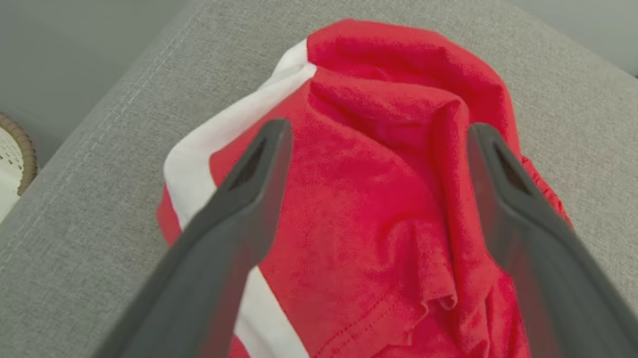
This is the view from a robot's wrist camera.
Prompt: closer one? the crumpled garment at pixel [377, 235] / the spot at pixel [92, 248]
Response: Looking at the crumpled garment at pixel [377, 235] and the spot at pixel [92, 248], the camera sits closer to the crumpled garment at pixel [377, 235].

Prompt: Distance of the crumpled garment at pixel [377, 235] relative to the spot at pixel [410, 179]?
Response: In the real scene, the spot at pixel [410, 179] and the crumpled garment at pixel [377, 235] are separated by 2.6cm, point to point.

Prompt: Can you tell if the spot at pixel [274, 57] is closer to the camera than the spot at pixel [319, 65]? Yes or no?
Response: No

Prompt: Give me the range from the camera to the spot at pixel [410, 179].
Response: The range from the camera to the spot at pixel [410, 179] is 17.5cm.

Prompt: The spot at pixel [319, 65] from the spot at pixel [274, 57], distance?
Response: Measured in 3D, the distance from the spot at pixel [319, 65] to the spot at pixel [274, 57] is 8.8cm.

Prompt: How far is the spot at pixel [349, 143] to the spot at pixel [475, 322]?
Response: The vector from the spot at pixel [349, 143] to the spot at pixel [475, 322] has a length of 8.9cm.

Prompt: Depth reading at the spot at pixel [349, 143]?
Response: Looking through the camera, the spot at pixel [349, 143] is about 16.8cm away.

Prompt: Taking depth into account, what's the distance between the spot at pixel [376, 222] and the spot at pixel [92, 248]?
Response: In the real scene, the spot at pixel [376, 222] and the spot at pixel [92, 248] are separated by 12.8cm, point to point.

